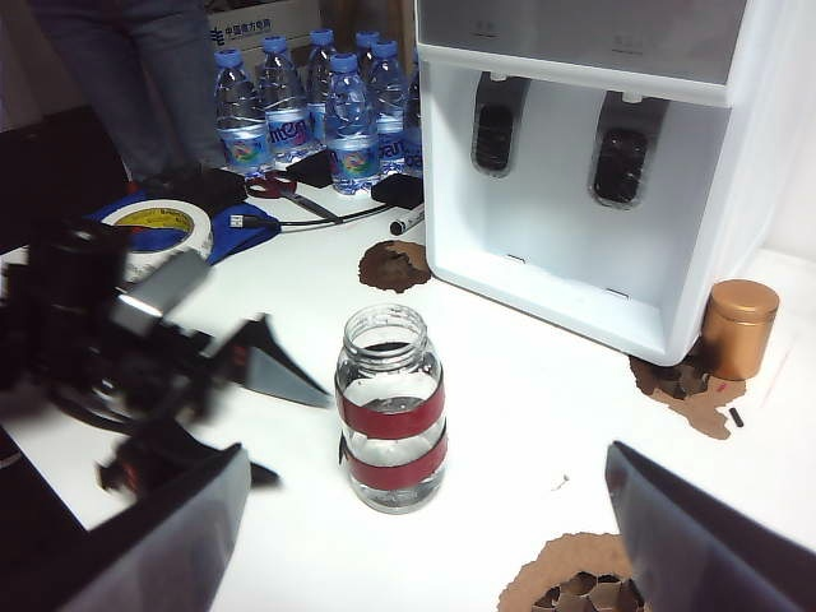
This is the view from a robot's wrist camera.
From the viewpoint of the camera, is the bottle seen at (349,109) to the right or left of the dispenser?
left
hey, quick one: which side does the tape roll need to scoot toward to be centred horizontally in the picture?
right
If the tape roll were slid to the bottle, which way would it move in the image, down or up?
up
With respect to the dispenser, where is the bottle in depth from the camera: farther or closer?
farther
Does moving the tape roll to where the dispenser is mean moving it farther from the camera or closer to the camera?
closer
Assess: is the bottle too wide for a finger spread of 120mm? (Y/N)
N
